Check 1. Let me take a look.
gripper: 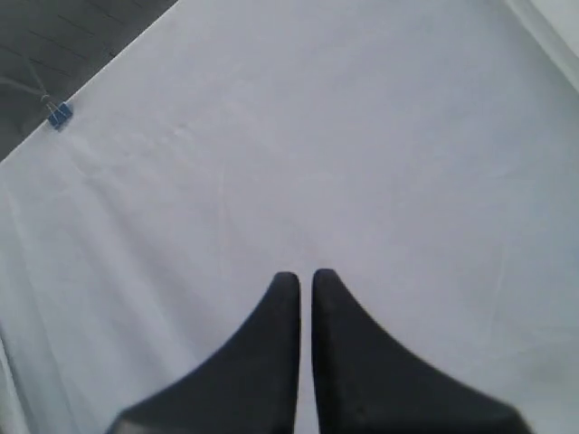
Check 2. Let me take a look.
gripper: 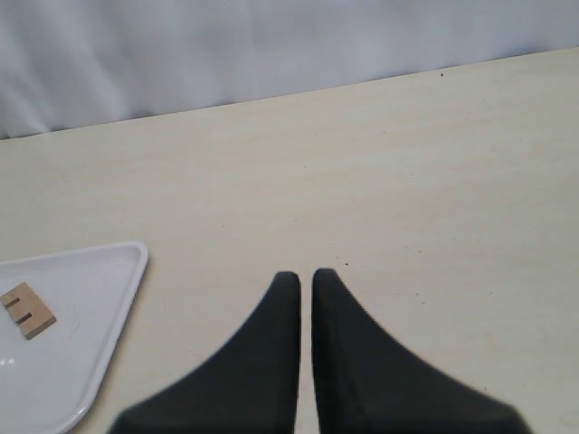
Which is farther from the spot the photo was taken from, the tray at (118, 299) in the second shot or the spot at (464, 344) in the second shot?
the tray at (118, 299) in the second shot
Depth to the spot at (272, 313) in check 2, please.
3.6 in
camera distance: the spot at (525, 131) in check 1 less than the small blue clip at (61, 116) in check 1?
yes
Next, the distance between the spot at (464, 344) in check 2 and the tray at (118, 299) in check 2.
11.3 in
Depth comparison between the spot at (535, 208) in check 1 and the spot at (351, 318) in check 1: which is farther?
the spot at (535, 208) in check 1
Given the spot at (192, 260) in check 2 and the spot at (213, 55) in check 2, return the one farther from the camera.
the spot at (213, 55) in check 2
